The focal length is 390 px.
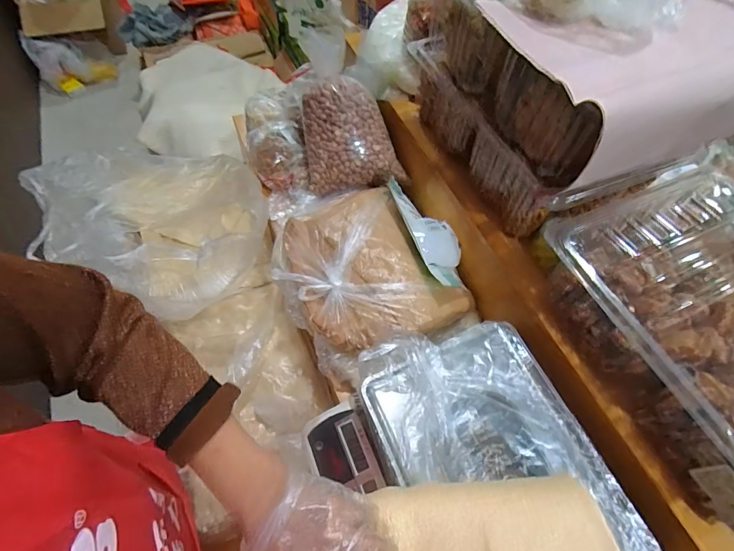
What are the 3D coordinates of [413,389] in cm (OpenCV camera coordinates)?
(6.2, 15.1, 51.2)

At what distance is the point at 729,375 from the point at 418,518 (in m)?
0.35

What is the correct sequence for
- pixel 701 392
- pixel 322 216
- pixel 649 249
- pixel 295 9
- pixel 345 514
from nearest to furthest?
1. pixel 345 514
2. pixel 701 392
3. pixel 649 249
4. pixel 322 216
5. pixel 295 9

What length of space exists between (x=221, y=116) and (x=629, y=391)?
133.6cm

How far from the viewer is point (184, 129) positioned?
4.440 ft

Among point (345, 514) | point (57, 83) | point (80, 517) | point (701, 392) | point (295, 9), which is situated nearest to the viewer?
point (80, 517)

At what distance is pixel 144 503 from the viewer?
31.7 cm

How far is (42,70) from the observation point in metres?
2.01

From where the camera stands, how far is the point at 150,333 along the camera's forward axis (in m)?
0.35

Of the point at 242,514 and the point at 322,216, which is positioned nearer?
the point at 242,514

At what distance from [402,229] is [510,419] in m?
0.34

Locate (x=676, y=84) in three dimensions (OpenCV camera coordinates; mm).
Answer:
(329, -203, 410)

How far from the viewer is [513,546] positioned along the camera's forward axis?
0.34 meters

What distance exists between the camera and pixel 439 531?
1.157 feet

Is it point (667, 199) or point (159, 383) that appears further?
point (667, 199)

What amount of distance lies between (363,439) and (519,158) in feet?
1.47

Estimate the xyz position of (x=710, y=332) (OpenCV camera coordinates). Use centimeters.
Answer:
(37.0, 6.2, 41.5)

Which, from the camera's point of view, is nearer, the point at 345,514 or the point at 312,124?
the point at 345,514

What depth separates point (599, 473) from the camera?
1.545 feet

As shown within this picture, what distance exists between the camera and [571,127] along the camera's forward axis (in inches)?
17.70

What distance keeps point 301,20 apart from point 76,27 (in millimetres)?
1531

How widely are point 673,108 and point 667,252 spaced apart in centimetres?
16.2

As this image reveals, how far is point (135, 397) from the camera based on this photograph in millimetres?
331
